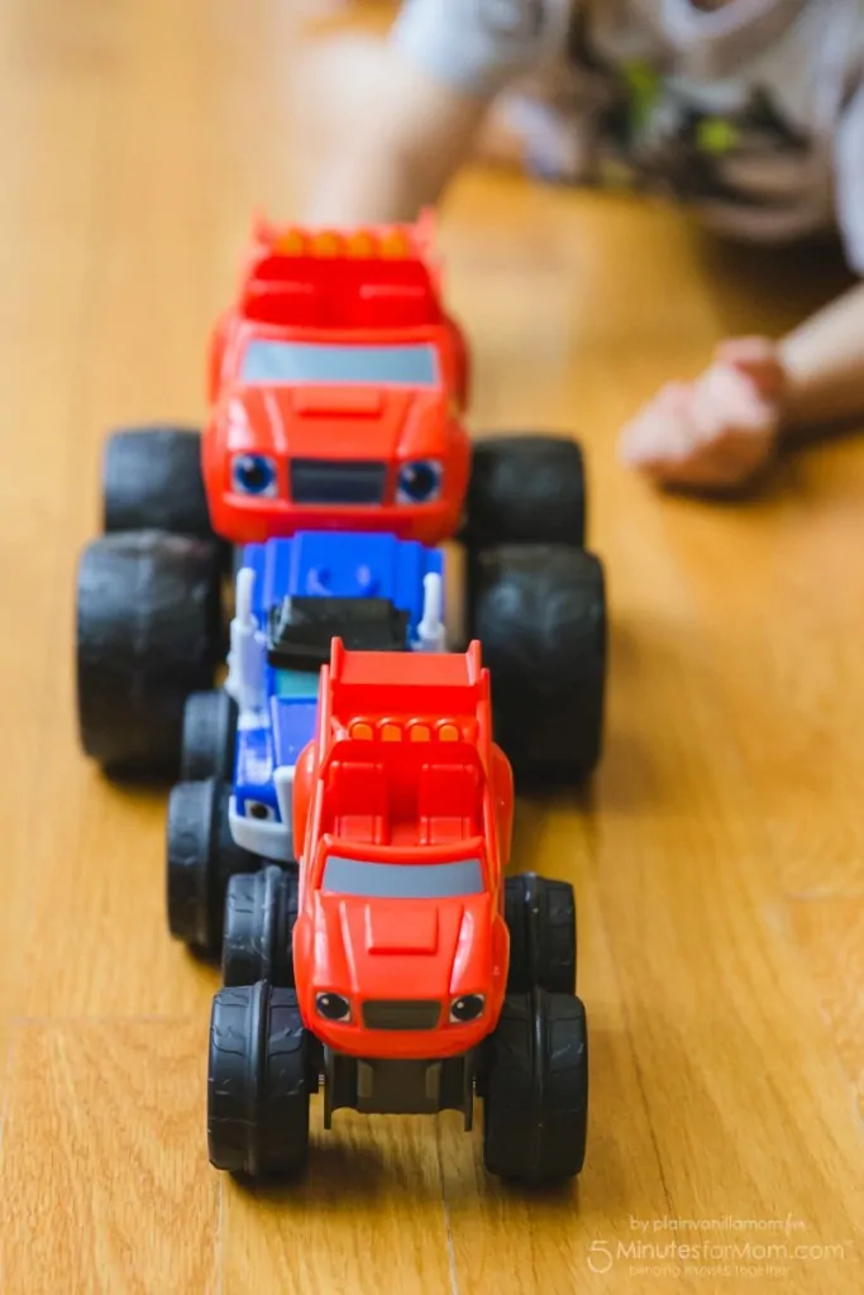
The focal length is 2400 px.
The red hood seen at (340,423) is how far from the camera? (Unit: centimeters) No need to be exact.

74

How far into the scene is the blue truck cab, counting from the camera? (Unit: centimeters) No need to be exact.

69

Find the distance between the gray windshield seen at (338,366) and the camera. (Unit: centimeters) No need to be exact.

77

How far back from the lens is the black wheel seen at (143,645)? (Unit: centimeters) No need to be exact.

74

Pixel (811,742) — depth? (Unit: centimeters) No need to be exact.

81

